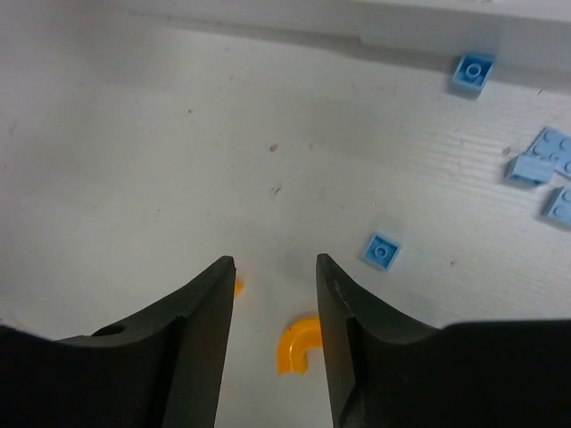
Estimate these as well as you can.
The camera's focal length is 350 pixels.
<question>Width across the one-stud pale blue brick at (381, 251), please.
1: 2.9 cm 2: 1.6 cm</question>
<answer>2: 1.6 cm</answer>
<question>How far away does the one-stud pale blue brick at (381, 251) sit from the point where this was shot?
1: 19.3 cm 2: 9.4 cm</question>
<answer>1: 19.3 cm</answer>
